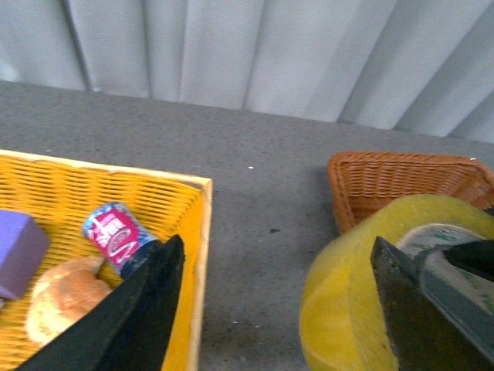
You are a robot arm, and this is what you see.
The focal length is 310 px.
Q: To center the gripper on the basket at (366, 179), go left or right?
A: right
Q: Compute the distance along the gripper's forward axis from the finger tips to the basket at (366, 179).
A: approx. 293 millimeters
